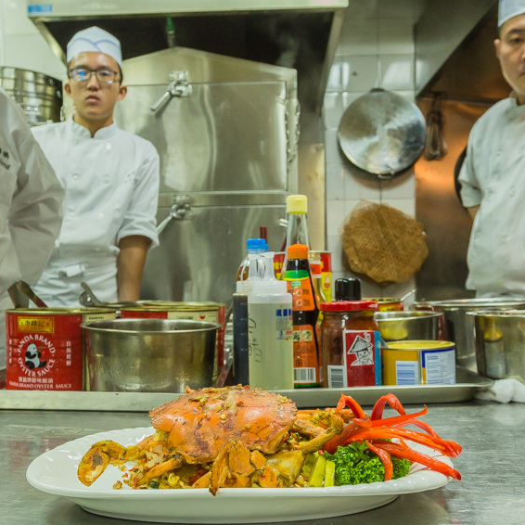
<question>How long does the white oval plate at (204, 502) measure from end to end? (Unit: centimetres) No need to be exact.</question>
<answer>34</answer>
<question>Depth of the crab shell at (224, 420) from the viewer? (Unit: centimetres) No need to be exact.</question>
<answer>75</answer>
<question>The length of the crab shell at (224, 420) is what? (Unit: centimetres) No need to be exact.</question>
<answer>13</answer>
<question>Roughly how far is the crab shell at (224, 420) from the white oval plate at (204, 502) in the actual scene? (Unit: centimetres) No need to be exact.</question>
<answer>8</answer>
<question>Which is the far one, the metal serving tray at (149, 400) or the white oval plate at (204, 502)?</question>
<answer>metal serving tray</answer>
